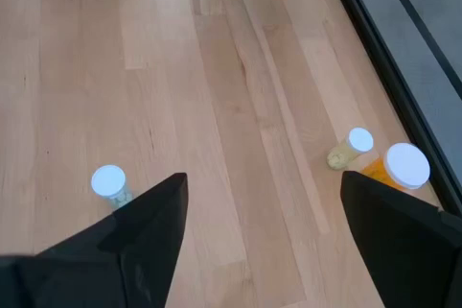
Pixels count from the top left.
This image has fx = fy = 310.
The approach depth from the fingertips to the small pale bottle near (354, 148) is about 190 mm.
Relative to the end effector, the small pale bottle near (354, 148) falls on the right.
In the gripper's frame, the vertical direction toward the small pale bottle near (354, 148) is down.
